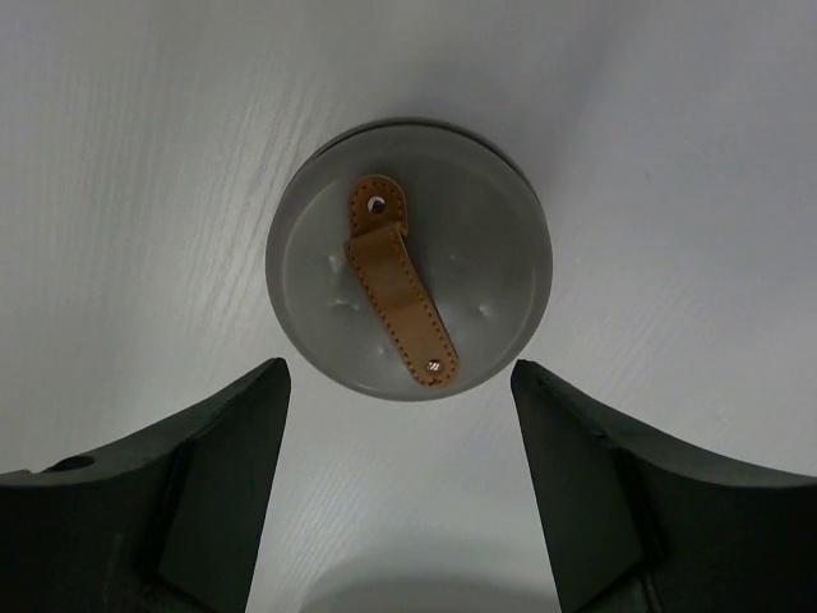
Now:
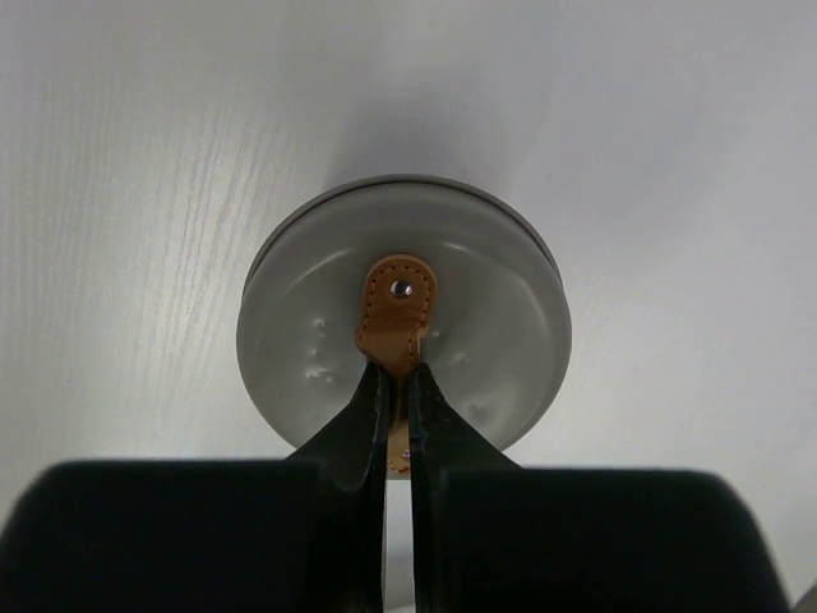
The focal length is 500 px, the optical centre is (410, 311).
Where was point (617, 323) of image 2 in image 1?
[705, 364]
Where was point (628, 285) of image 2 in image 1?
[728, 321]
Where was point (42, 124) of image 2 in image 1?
[58, 62]
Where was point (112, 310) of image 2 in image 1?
[125, 282]
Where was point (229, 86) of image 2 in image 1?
[271, 32]
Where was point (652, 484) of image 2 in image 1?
on the gripper
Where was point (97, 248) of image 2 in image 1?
[112, 210]
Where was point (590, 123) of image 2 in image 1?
[715, 115]
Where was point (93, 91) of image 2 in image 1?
[116, 27]
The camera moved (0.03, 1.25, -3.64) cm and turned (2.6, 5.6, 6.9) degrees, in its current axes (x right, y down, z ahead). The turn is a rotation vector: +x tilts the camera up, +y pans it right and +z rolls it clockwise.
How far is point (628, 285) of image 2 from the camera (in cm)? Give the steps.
In image 1: (728, 321)
Lens distortion: small
With the camera's turn undone = (728, 321) rotated by (-2.6, -5.6, -6.9) degrees = (664, 309)
Parallax in x = 664 − 628 = 36 px
Pixels from centre = 664 − 410 = 254 px
Depth = (focal length × move right − pixels from centre × move ahead) / parallax = (500 × 0.03 − 254 × (-3.64)) / 36 = (15 − (-924.56)) / 36 = 939.56 / 36 = 26.1 cm
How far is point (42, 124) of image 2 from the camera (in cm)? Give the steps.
In image 1: (58, 62)
Lens distortion: small
With the camera's turn undone = (58, 62) rotated by (-2.6, -5.6, -6.9) degrees = (-41, 120)
Parallax in x = -41 − 42 = -83 px
Pixels from centre = -41 − 410 = -451 px
Depth = (focal length × move right − pixels from centre × move ahead) / parallax = (500 × 0.03 − (-451) × (-3.64)) / (-83) = (15 − 1641.64) / (-83) = -1626.64 / (-83) = 19.6 cm
